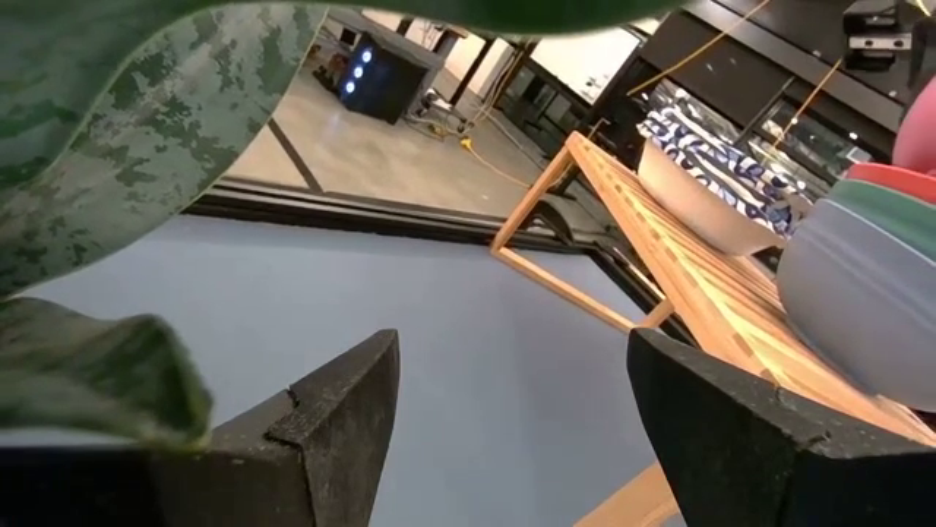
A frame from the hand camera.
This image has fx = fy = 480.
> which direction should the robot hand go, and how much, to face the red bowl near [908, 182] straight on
In the plane normal to the approach direction, the tool must move to align with the red bowl near [908, 182] by 20.6 centimeters right and 1.7 centimeters up.
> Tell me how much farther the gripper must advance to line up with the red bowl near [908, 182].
Ignoring sideways offset, the red bowl near [908, 182] is ahead of the fingertips along the gripper's axis by 13.8 centimeters.
